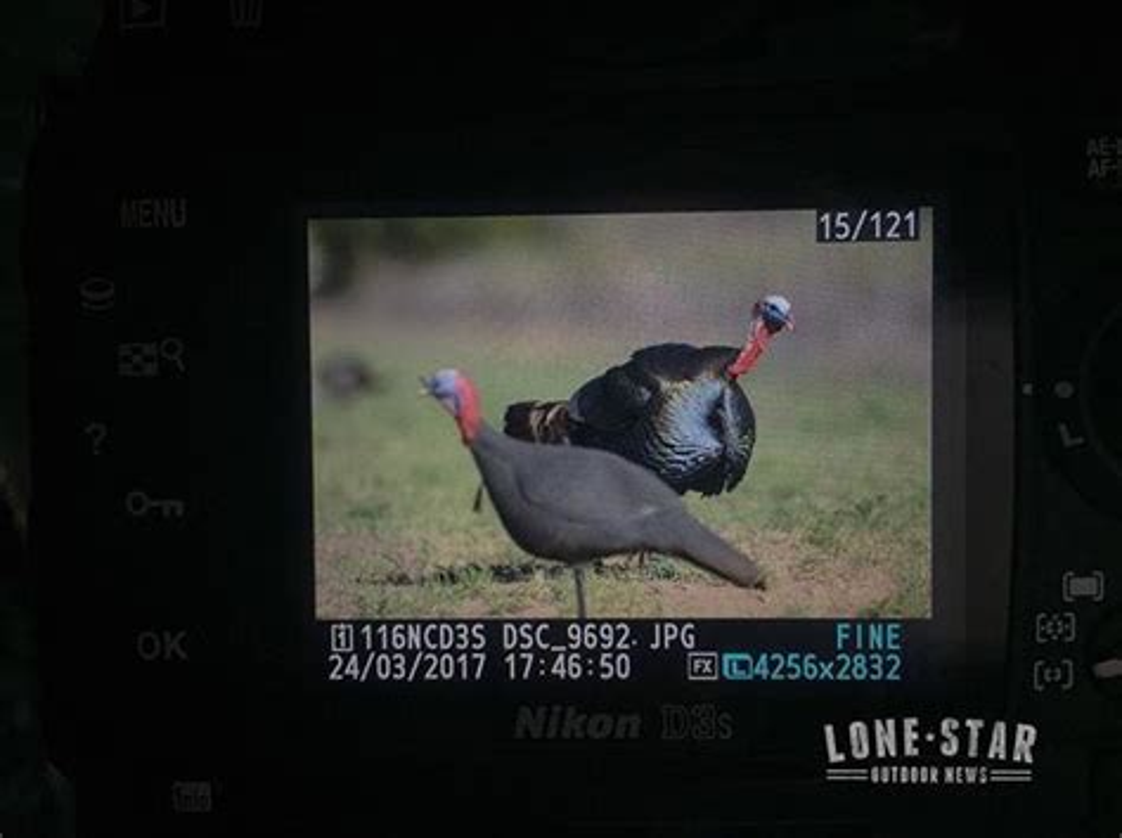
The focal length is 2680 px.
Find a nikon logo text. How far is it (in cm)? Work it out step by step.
Position in the image: (574, 723)
Endpoints: (514, 720), (640, 725)
Apparent span = sqrt((640 - 514)**2 + (725 - 720)**2) = 126 px
Physical span ~ 1.2 cm
Depth = focal length * physical span / apparent span = 2680 * 1.2 / 126 = 25.5 cm
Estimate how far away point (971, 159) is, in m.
0.254
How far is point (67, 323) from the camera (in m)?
0.259
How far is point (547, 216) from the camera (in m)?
0.255
